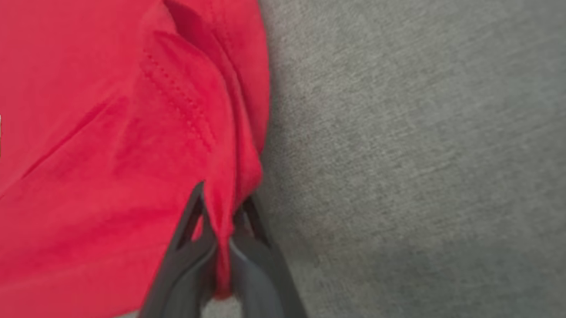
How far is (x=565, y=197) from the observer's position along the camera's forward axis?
0.096 meters

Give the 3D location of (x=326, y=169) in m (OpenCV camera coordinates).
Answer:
(0.012, 0.003, 0.114)

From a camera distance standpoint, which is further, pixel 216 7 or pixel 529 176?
pixel 216 7

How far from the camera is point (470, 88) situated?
10.5 centimetres

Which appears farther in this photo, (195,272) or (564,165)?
(564,165)

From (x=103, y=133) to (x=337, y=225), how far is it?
0.298ft

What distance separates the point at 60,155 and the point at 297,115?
9.5cm

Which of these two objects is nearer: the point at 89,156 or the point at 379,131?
the point at 379,131

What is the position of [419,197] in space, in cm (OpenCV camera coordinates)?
(3.5, 1.0, 10.5)

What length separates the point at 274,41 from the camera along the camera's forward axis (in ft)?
0.405

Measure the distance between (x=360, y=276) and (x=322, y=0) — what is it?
8.2cm

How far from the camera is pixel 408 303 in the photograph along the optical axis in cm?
10.3

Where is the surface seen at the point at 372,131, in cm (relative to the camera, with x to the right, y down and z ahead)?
(2.4, -0.8, 11.1)

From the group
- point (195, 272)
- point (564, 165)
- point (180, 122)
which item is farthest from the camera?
point (180, 122)

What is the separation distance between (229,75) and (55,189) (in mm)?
87

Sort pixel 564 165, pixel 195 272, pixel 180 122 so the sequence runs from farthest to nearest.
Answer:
pixel 180 122 > pixel 564 165 > pixel 195 272

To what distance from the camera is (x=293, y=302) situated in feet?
0.219

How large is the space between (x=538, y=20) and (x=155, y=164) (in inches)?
4.45

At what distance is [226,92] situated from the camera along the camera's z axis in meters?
0.108

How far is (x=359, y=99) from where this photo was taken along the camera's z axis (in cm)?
11.3

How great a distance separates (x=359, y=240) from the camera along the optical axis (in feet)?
0.357

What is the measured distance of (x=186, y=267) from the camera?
0.072 metres

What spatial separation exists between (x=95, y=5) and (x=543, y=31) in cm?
15.7
